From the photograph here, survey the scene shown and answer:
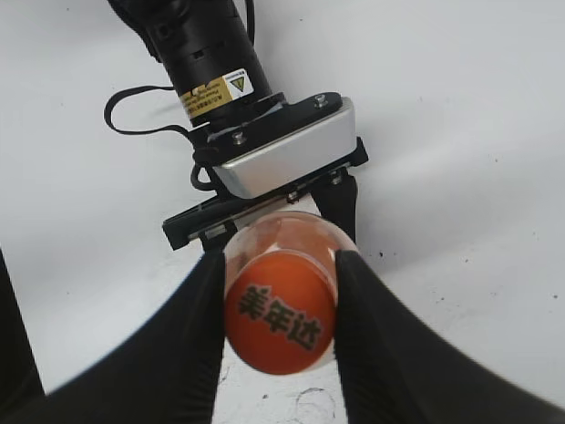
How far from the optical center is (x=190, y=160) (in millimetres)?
365

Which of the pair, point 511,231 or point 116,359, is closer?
point 116,359

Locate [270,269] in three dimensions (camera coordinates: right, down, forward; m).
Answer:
(-0.003, 0.014, 0.110)

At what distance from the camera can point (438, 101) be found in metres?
0.35

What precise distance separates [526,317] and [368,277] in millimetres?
287

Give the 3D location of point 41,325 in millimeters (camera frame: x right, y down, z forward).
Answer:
(-192, 91, 365)

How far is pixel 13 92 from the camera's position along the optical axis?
0.38 m

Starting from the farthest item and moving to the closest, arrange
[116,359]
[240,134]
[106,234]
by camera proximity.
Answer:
[106,234] → [240,134] → [116,359]

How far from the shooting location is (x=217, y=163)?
0.689 ft

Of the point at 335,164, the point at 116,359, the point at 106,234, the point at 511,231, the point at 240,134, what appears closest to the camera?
the point at 116,359

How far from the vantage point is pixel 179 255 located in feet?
1.18

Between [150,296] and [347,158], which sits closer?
[347,158]

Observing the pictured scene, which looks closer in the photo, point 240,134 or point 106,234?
point 240,134

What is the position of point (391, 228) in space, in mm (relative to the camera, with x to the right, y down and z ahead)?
(84, 13, 346)

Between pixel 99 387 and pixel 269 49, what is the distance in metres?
0.34

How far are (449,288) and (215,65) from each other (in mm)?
232

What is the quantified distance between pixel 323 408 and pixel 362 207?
0.15 meters

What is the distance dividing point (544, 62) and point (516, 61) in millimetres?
21

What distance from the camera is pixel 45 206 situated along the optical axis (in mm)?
373

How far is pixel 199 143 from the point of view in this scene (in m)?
0.27

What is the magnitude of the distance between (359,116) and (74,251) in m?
0.26

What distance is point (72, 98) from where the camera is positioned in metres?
0.38

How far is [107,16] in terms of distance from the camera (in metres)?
0.38
